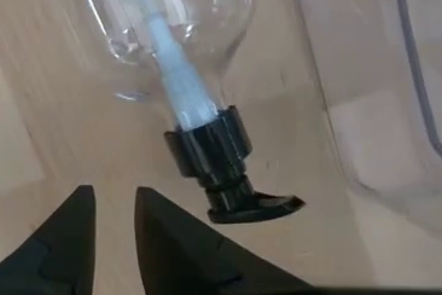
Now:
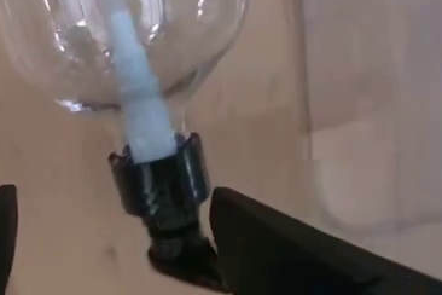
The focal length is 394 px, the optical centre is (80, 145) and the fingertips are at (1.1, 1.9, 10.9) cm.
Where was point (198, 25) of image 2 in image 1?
[216, 19]
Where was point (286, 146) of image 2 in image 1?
[308, 123]
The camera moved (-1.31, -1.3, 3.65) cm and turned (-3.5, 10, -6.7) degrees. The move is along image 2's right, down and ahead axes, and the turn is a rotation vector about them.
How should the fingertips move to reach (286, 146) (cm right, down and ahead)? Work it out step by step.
In image 1: (308, 123)
Lens distortion: small
With the camera's turn undone = (308, 123) rotated by (3.5, -10, 6.7) degrees = (227, 122)
Disparity in x = 227 - 286 = -59 px
Pixels from centre = 227 - 80 = 147 px
Depth = (focal length * move right - pixels from centre * move ahead) / disparity = (394 * (-1.31) - 147 * 3.65) / (-59) = (-516.14 - 536.55) / (-59) = -1052.69 / (-59) = 17.8 cm
Right of the camera = (x - centre x) * depth / focal length = (286 - 80) * 17.8 / 394 = 9.3 cm
Down from the camera = (y - centre y) * depth / focal length = (146 - 145) * 17.8 / 394 = 0.0 cm
From the fingertips = (right, down, depth) - fingertips = (9.3, 0.0, 17.8) - (1.1, 1.9, 10.9) = (8.2, -1.9, 6.9) cm
If I closed now, would that point be between the fingertips? no
